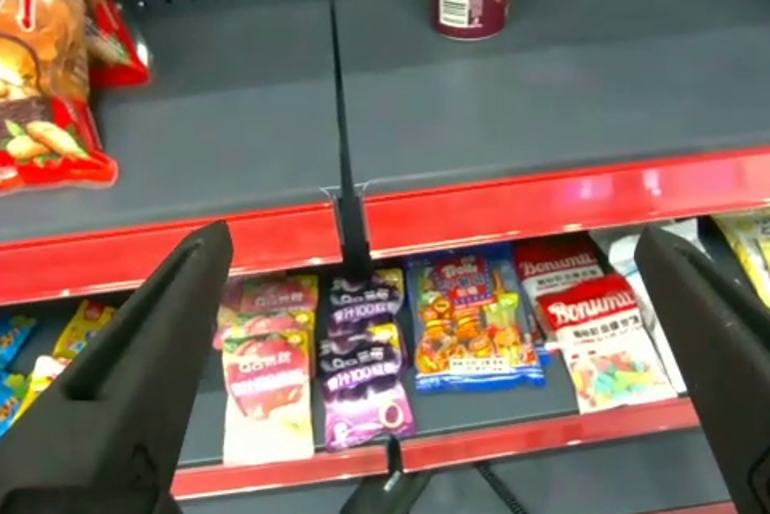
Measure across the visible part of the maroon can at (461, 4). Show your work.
True span ≈ 6.1 cm
Opposite edges: (433, 4), (508, 4)
Apparent span = 508 - 433 = 75 px
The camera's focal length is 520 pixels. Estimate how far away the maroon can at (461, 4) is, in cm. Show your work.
Distance from the camera = focal length * true span / apparent span = 520 * 6.1 / 75 = 42.3 cm
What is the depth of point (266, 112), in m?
0.39
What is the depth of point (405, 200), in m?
0.32
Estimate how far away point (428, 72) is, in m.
0.41
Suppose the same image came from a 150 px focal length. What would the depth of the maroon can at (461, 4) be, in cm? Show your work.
Distance from the camera = focal length * true span / apparent span = 150 * 6.1 / 75 = 12.2 cm
